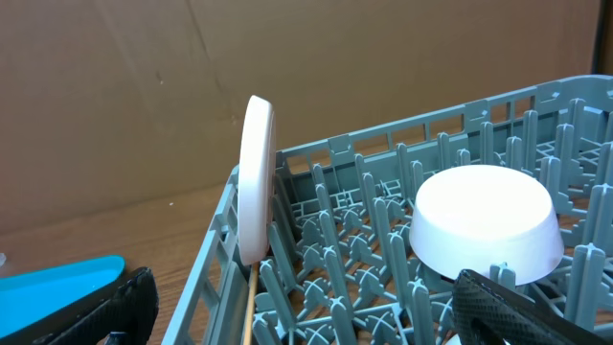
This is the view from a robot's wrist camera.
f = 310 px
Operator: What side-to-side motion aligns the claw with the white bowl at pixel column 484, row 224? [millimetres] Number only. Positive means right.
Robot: +131
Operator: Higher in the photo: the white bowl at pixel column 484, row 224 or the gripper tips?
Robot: the white bowl at pixel column 484, row 224
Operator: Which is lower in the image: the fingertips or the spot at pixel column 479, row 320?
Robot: the spot at pixel column 479, row 320
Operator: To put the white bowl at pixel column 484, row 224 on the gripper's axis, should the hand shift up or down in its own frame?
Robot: down
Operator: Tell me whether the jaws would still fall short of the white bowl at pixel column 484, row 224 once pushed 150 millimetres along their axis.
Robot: no
